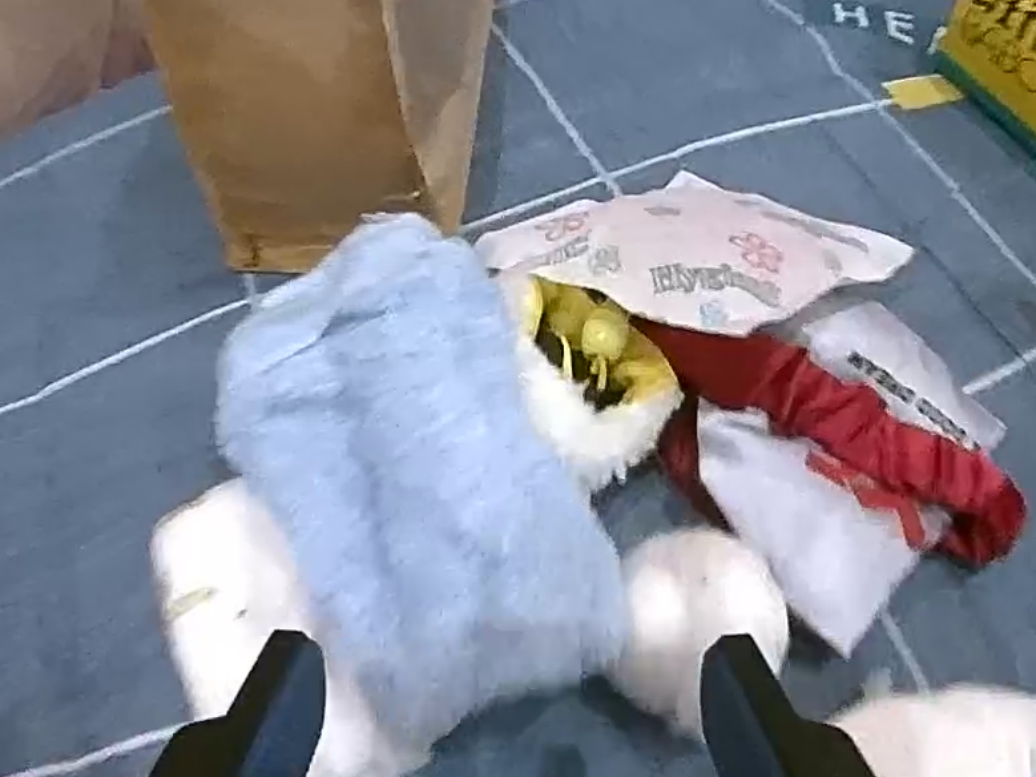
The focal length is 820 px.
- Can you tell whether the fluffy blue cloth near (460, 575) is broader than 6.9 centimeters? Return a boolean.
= False
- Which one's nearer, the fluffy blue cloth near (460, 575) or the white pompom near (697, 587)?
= fluffy blue cloth
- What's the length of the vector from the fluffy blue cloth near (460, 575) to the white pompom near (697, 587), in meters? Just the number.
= 0.055
